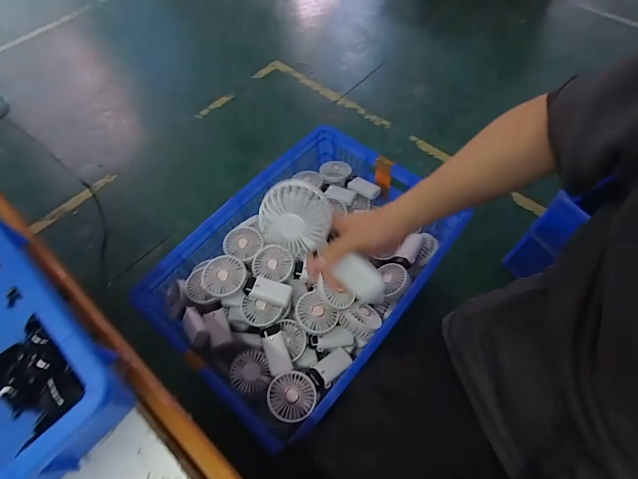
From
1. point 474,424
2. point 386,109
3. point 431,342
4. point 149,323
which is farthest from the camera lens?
point 386,109

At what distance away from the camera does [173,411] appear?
316 millimetres

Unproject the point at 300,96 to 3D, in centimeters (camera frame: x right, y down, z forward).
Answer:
(-10.0, -75.4, 184.7)

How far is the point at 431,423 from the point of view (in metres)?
0.44

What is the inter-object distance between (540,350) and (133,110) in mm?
1905

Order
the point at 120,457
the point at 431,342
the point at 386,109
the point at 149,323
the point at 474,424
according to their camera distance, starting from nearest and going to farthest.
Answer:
the point at 120,457, the point at 474,424, the point at 431,342, the point at 149,323, the point at 386,109

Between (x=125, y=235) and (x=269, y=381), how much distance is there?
105.1 cm

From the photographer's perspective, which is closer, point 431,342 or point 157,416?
point 157,416

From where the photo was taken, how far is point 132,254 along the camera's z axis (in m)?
1.40

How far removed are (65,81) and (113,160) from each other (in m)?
0.58

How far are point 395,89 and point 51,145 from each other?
1.71 metres

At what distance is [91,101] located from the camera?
1.75 m

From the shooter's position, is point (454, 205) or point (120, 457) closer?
point (120, 457)

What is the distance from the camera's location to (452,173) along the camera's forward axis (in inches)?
15.67

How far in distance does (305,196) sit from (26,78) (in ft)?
7.37

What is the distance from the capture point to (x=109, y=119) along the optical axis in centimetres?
169.4

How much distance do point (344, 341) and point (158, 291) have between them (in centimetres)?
45.3

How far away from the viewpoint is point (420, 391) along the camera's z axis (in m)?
0.47

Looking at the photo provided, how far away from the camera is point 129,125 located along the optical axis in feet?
5.57

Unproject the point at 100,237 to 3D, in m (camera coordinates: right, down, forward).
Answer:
(-0.849, -0.006, 1.361)

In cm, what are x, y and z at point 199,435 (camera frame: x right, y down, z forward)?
(-10.5, 17.2, 30.9)

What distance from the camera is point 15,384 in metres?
0.27

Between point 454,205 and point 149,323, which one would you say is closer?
point 454,205
